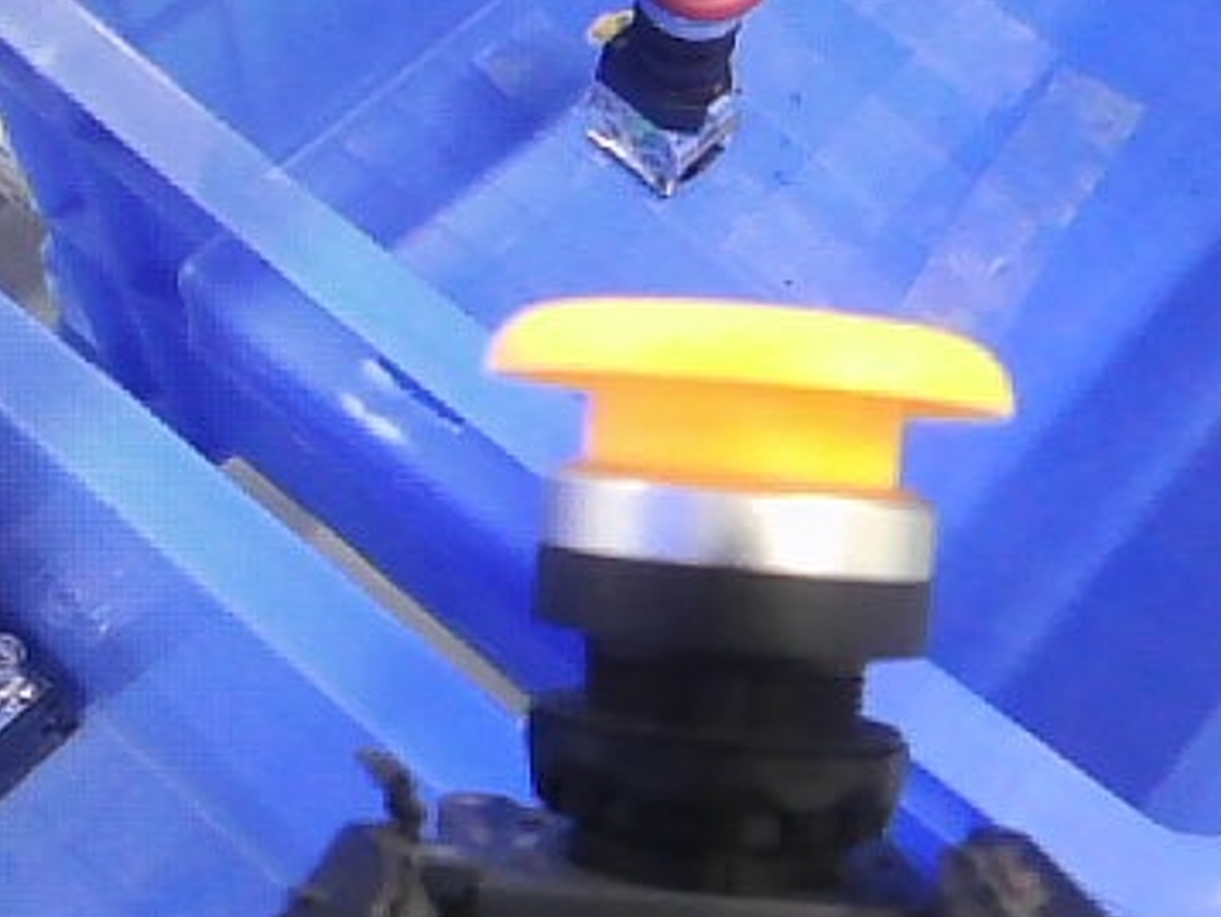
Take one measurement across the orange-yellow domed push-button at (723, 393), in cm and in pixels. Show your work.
Real size ≈ 2.9 cm
Edges: (563, 384), (1011, 411)
Apparent size = √((1011 − 563)² + (411 − 384)²) = 449 px
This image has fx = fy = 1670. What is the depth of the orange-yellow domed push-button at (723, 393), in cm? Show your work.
Distance = focal length × real size ÷ apparent size = 1670 × 2.9 ÷ 449 = 10.8 cm
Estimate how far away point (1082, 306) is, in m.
0.495
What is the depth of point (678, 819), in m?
0.104
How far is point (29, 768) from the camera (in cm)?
39.3
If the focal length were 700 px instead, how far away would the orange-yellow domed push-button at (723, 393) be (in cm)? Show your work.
Distance = focal length × real size ÷ apparent size = 700 × 2.9 ÷ 449 = 4.5 cm
